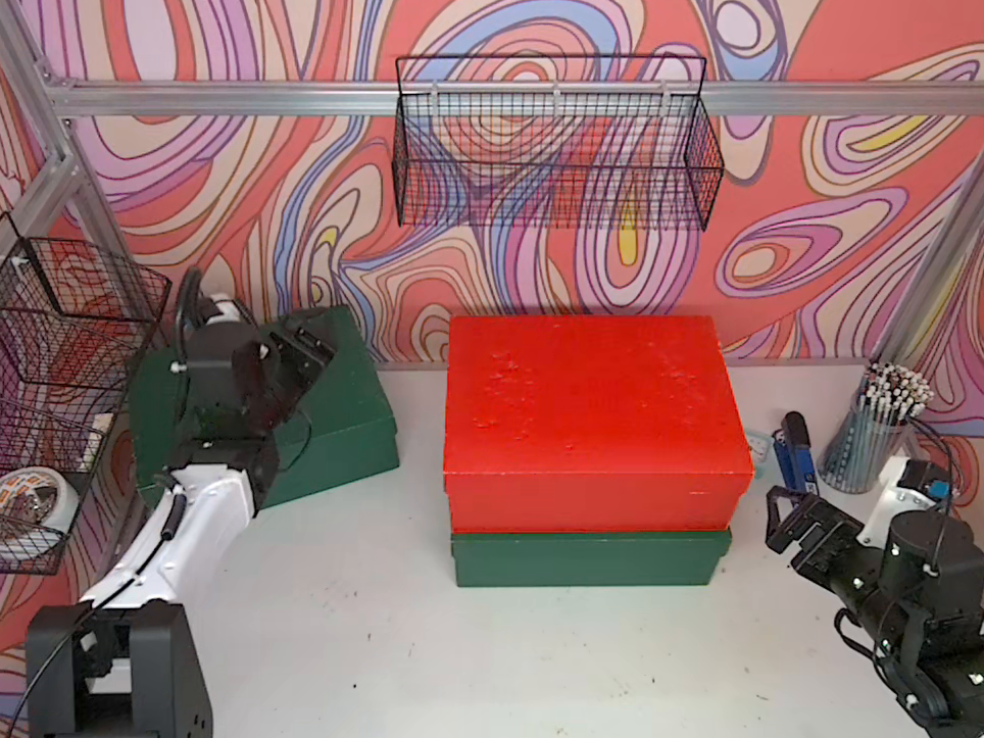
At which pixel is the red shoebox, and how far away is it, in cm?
(549, 426), 86.9 cm
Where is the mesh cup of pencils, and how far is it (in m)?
(866, 448), 1.004 m
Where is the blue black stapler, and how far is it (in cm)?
(792, 447), 107.6 cm
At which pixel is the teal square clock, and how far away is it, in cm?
(763, 457), 107.9 cm
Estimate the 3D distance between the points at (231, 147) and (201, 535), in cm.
62.8
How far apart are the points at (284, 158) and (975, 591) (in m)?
0.912
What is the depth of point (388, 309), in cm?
118.5
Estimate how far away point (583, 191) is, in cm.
103.4
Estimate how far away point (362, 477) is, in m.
1.092
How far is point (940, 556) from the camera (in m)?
0.542
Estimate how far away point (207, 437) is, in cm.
68.3
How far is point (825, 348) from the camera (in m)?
1.262
